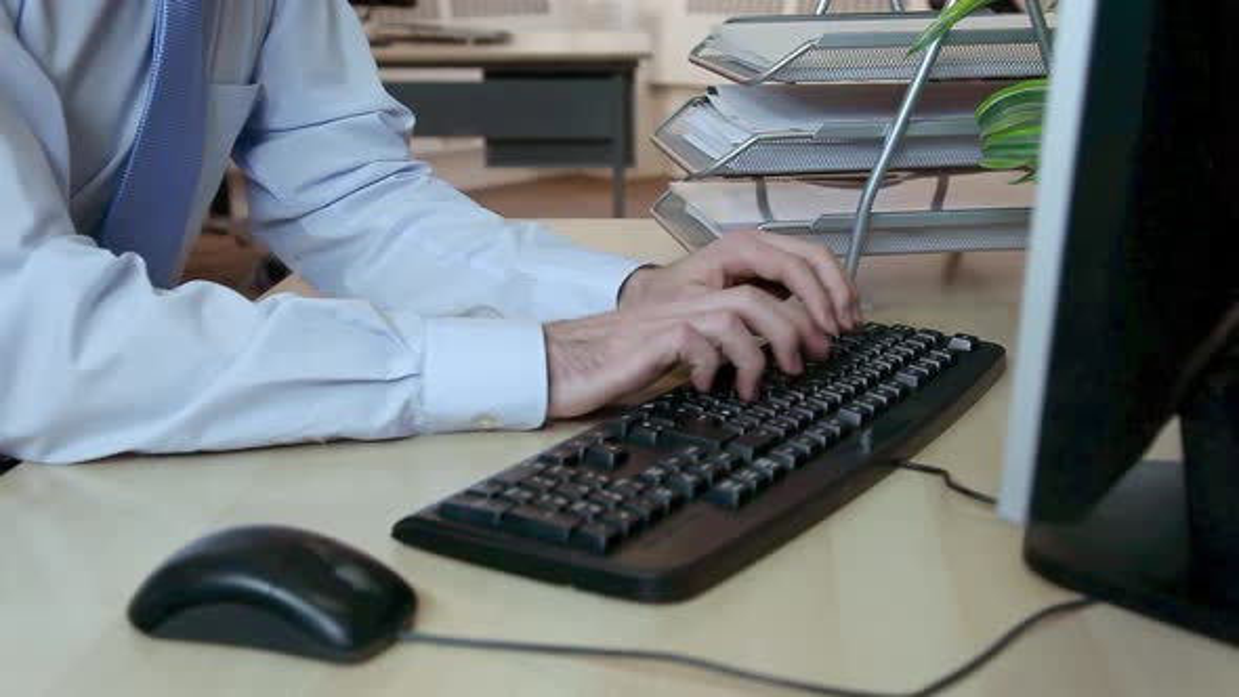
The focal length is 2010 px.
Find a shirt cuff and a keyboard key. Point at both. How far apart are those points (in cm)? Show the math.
Shirt cuff: at (484, 374), depth ≈ 107.5 cm
Keyboard key: at (540, 523), depth ≈ 89.7 cm
Offset across the image ≈ 7.4 cm
Depth offset = 107.5 - 89.7 = 17.8 cm
Total distance = sqrt(offset across the image^2 + depth offset^2) = sqrt(7.4^2 + 17.8^2) = 19.3 cm
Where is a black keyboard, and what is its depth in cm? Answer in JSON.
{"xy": [712, 471], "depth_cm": 95.0}
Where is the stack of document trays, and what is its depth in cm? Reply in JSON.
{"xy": [843, 135], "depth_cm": 134.2}
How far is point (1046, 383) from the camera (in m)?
0.77
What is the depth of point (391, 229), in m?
1.42
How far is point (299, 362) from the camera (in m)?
1.06
